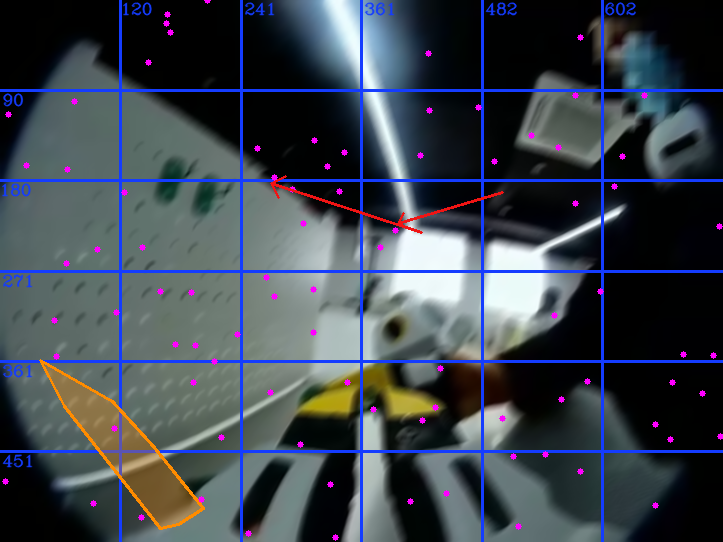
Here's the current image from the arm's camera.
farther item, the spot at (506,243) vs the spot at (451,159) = spot at (506,243)
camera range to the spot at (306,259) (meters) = 0.46
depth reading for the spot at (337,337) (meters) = 1.05
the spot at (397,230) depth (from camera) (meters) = 5.50
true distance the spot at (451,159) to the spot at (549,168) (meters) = 1.42
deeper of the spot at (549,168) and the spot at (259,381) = spot at (549,168)
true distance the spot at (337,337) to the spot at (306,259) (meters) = 0.66
